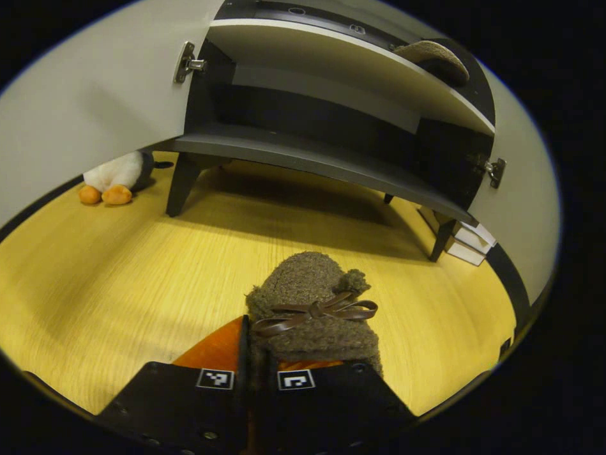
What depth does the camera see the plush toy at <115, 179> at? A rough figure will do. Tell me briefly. Around 8 inches.
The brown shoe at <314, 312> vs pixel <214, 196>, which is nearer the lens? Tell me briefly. the brown shoe at <314, 312>
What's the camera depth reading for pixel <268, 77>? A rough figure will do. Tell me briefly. 12 inches from the camera.
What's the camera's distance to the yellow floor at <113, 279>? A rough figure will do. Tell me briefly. 5 inches or so.
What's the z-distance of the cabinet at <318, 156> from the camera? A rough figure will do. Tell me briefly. I'd estimate 9 inches.
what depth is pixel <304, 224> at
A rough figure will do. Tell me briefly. Estimated at 12 inches.
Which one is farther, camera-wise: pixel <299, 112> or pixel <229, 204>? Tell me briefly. I'd go with pixel <299, 112>.
